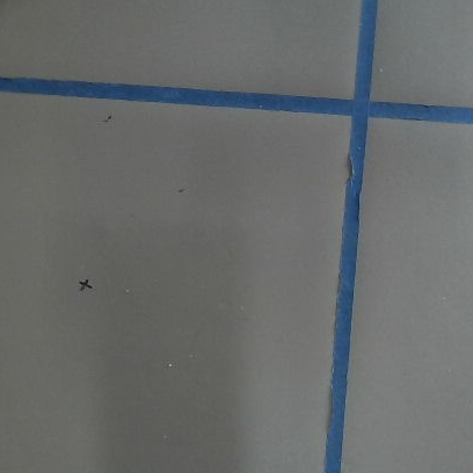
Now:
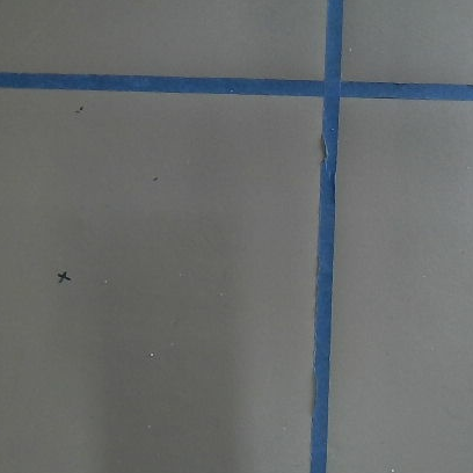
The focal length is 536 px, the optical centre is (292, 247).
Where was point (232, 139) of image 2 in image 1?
[259, 154]
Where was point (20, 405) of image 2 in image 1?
[37, 410]
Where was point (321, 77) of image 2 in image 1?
[351, 96]
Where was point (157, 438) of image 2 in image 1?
[172, 449]
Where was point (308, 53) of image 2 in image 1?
[339, 72]
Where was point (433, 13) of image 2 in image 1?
[464, 37]
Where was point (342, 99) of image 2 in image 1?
[370, 119]
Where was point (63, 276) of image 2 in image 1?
[84, 284]
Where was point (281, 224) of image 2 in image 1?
[304, 241]
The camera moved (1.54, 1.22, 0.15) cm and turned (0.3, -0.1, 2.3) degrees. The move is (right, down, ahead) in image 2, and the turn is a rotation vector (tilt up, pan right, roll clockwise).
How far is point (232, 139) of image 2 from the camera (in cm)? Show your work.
Same point in image 1: (259, 154)
Lens distortion: small
Corrected for the turn = (259, 154) rotated by (-0.3, 0.1, -2.3) degrees = (256, 158)
Shift in x = 256 - 232 = 24 px
Pixels from centre = 256 - 292 = -36 px
Depth = (focal length × move right - pixels from centre × move ahead) / shift = (536 × 1.54 - (-36) × 0.15) / 24 = (825.44 - (-5.4)) / 24 = 830.84 / 24 = 34.6 cm
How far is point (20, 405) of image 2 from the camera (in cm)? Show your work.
Same point in image 1: (37, 410)
Lens distortion: small
Corrected for the turn = (37, 410) rotated by (-0.3, 0.1, -2.3) degrees = (45, 423)
Shift in x = 45 - 20 = 25 px
Pixels from centre = 45 - 292 = -247 px
Depth = (focal length × move right - pixels from centre × move ahead) / shift = (536 × 1.54 - (-247) × 0.15) / 25 = (825.44 - (-37.05)) / 25 = 862.49 / 25 = 34.5 cm
